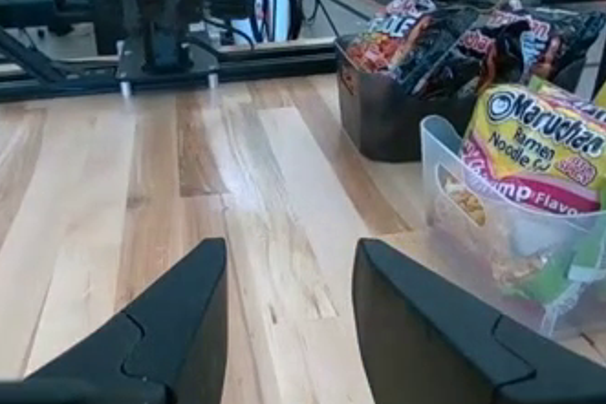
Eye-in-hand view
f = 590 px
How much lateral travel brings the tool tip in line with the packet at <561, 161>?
I'd say 152 mm to the right.
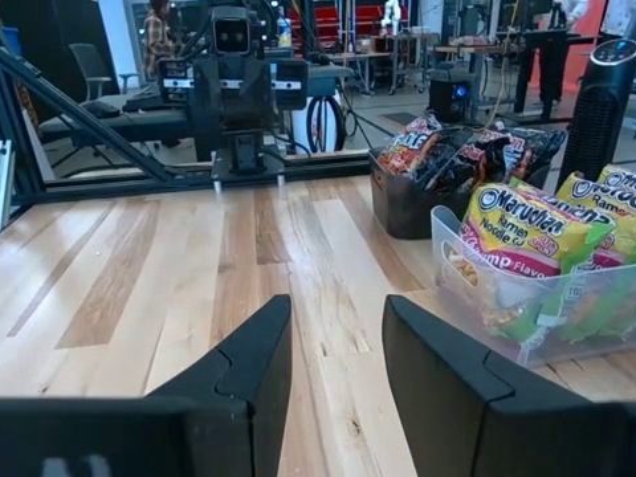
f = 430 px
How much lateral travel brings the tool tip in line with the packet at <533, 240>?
I'd say 153 mm to the right.
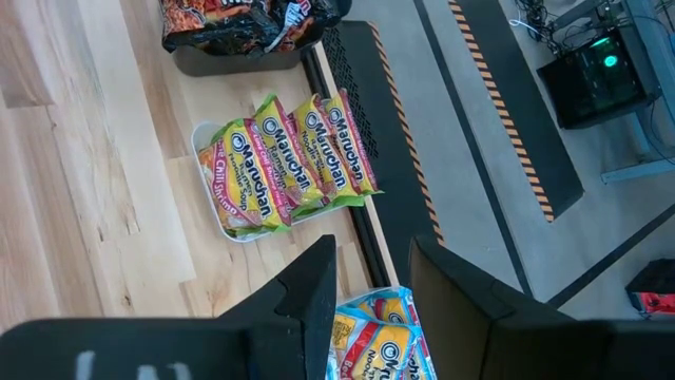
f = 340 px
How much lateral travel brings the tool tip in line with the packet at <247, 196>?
I'd say 113 mm to the left.
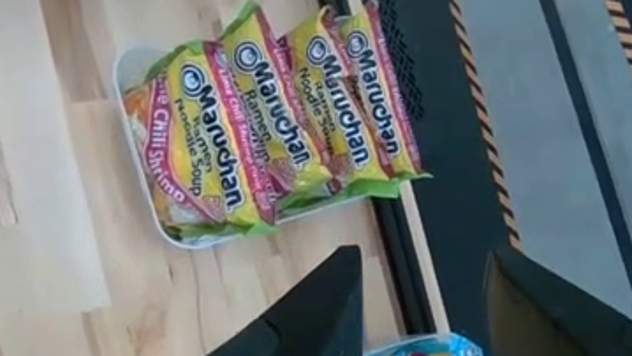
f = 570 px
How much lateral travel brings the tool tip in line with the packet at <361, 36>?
I'd say 20 mm to the left.
